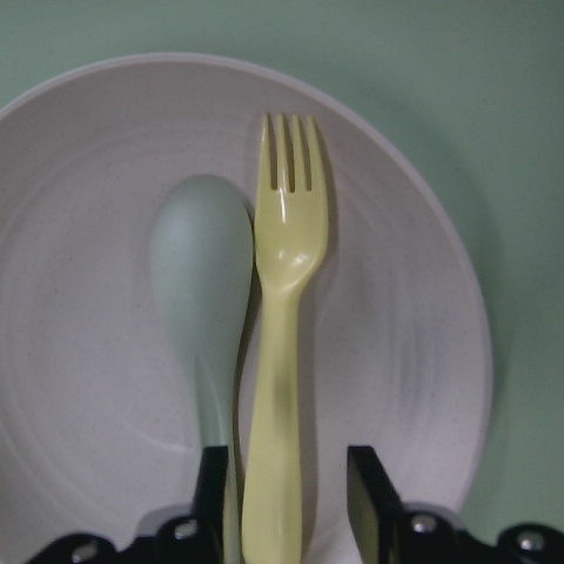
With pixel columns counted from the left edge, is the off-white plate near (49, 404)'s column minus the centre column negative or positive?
negative
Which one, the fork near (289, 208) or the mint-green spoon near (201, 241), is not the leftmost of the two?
the fork
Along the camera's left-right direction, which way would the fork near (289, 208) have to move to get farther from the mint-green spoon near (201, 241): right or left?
right
